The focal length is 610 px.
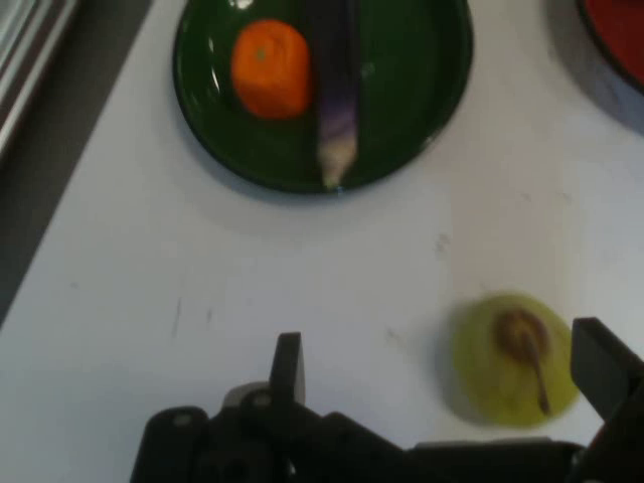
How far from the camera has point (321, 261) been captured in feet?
1.444

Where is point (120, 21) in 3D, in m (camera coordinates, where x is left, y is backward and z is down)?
(0.236, -0.717, -0.256)

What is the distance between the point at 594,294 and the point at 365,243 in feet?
0.515

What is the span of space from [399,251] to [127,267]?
203mm

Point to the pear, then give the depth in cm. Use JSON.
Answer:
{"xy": [513, 356], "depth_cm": 35.6}

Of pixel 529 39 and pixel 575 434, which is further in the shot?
pixel 529 39

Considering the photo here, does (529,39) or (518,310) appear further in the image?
(529,39)

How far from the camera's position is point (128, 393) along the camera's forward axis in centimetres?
43.6

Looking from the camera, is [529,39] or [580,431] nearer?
[580,431]

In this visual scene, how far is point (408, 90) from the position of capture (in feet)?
1.489

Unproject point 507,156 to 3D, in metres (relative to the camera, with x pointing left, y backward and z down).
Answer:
(-0.133, -0.440, -0.061)

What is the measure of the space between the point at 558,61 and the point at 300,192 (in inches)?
8.44

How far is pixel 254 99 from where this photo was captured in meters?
0.442

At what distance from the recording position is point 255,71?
427mm

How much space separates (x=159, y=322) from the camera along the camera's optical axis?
0.444 m

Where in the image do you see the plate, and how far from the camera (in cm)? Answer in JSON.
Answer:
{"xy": [423, 91], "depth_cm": 45.0}

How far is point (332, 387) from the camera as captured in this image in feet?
1.375

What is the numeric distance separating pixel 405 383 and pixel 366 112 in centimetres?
19.8

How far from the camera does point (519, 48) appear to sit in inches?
18.01
